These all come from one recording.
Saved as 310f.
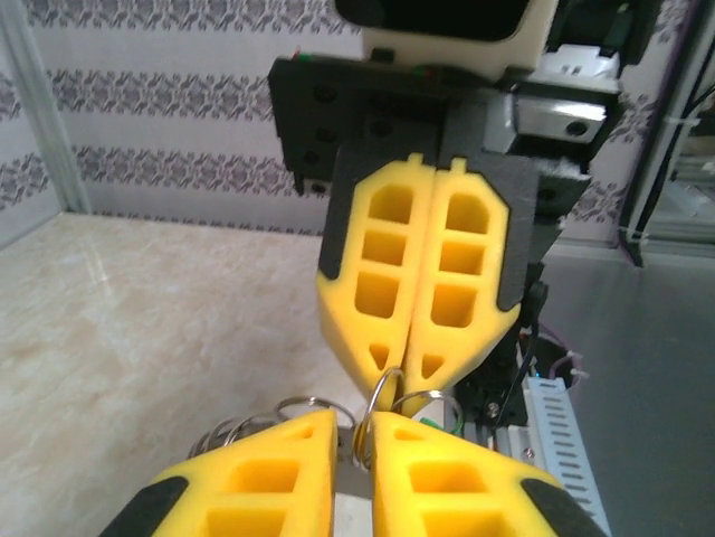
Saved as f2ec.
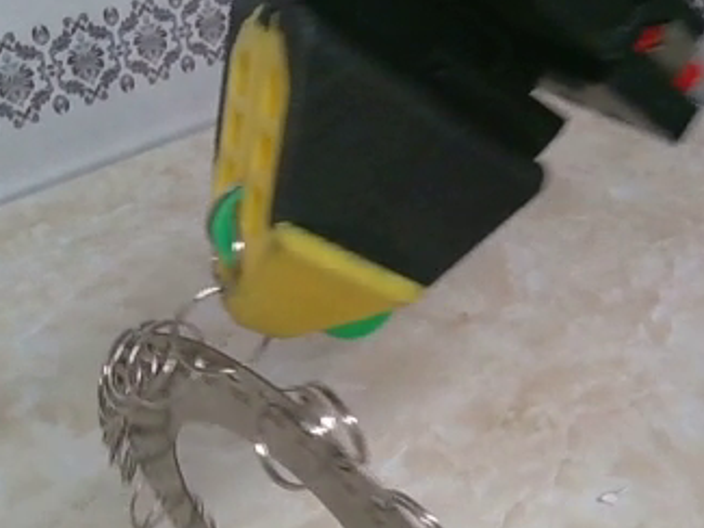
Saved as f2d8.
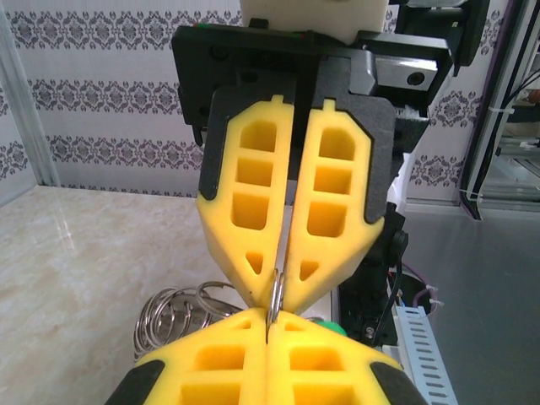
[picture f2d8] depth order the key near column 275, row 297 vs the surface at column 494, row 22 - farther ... The surface at column 494, row 22.
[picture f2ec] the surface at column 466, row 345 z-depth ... 48.3 centimeters.
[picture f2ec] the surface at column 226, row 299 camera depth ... 18.3 centimeters.
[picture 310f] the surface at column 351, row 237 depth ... 11.2 centimeters.
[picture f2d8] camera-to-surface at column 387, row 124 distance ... 10.3 centimeters.
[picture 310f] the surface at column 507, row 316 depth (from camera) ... 10.8 centimeters.
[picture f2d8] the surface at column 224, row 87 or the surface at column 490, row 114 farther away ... The surface at column 490, row 114.
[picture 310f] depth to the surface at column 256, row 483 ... 7.4 centimeters.
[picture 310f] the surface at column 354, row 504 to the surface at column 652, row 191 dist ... 61.9 centimeters.
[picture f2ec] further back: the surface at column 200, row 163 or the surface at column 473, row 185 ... The surface at column 200, row 163.
